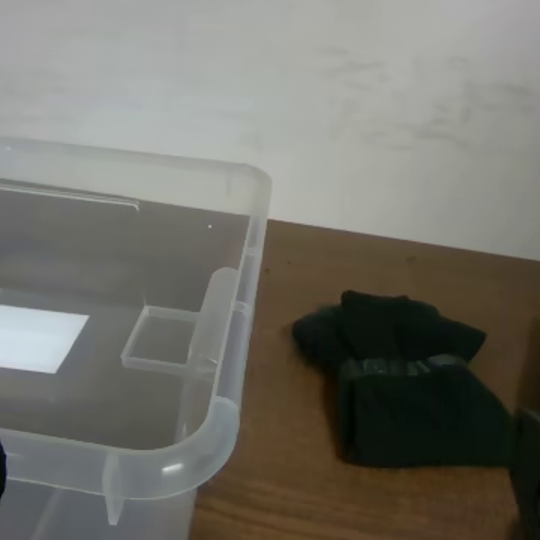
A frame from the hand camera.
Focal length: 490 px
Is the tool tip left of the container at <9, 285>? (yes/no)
No.
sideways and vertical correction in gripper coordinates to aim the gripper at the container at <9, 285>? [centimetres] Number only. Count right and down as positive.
(-19.7, 11.7)
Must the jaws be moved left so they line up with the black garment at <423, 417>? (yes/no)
No.
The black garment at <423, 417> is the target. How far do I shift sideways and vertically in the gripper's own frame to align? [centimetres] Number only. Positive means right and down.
(12.0, 14.4)
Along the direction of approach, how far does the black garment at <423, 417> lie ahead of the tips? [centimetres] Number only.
17.1
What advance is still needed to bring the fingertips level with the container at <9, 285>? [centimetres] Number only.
30.3
